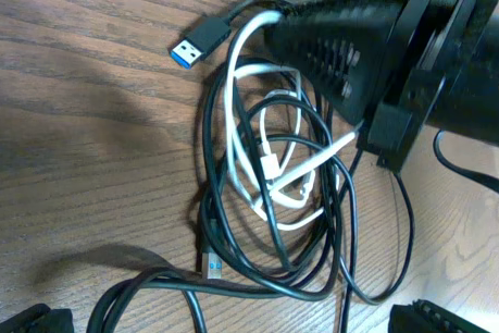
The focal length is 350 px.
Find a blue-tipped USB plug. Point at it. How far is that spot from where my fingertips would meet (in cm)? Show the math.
Where the fingertips would meet: at (228, 321), depth ~ 9.5 cm
Blue-tipped USB plug: at (210, 34), depth ~ 19.4 cm
Forward = object depth - fingertip depth = 19.4 - 9.5 = 9.9 cm
Right of the fingertips ~ -1.1 cm
Down from the fingertips ~ -12.3 cm
Total distance = sqrt(forward**2 + right**2 + down**2) = sqrt(9.9**2 + (-1.1)**2 + (-12.3)**2) = 15.8 cm
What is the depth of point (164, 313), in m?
0.16
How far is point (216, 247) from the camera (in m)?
0.18
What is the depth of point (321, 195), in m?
0.26
